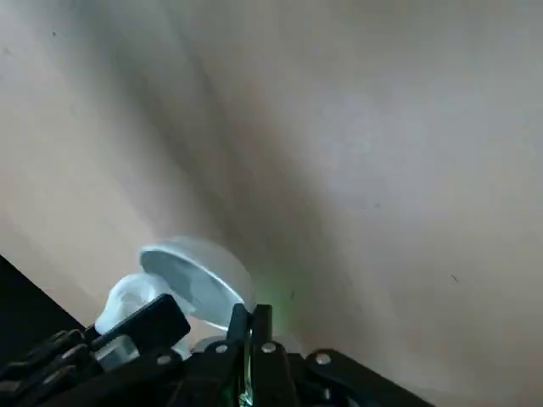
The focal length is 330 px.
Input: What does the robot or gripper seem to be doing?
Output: It seems to be picking up or handling a small white cup.
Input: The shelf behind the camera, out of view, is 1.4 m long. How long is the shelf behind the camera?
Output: 1.4 m
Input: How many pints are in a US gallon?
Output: There are 8 US pints in a US gallon.
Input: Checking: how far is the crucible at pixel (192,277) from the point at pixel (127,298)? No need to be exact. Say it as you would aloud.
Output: Two inches
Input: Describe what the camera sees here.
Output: A black gripper with visible screws reaches in from the bottom of the view, next to a white rounded cup and another smooth white object. Behind them is a mostly bare, pale beige surface with soft shadows and a few small dark specks.
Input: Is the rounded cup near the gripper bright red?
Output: No, it's white.
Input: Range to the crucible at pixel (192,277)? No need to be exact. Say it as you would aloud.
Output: Seven inches
